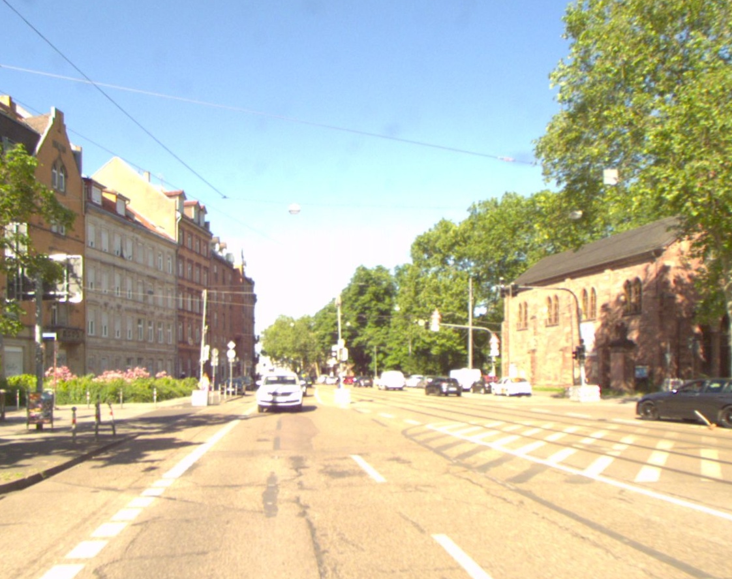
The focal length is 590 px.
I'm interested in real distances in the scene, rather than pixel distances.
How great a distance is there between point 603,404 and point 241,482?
3048 centimetres

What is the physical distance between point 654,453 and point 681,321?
31901 mm

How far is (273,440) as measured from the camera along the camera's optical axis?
14536 mm

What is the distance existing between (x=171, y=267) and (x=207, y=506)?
54181mm

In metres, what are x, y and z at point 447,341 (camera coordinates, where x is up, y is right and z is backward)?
(-6.58, 9.43, -75.25)

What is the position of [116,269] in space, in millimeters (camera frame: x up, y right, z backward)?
(1793, -21072, -47893)

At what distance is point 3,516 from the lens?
21.6ft

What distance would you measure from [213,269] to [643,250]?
144ft

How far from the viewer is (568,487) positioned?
9.25 meters

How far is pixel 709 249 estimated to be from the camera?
32.0m

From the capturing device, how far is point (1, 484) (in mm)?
8044

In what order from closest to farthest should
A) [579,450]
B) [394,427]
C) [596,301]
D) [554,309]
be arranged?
[579,450]
[394,427]
[596,301]
[554,309]

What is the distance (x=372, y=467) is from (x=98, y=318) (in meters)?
40.1

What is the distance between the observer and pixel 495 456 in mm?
12552

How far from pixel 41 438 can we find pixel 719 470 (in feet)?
49.0

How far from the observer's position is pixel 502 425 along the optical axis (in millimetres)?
20111

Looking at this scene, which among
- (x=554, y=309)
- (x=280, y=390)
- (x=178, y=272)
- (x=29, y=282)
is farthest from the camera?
(x=178, y=272)

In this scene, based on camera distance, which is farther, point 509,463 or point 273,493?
point 509,463

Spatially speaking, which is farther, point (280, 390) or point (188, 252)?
point (188, 252)

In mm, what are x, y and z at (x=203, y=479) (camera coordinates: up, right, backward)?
(-3110, -2707, -9206)

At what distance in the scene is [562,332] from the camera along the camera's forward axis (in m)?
52.0

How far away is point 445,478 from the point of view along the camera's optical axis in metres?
9.96

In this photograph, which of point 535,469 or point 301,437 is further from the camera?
point 301,437
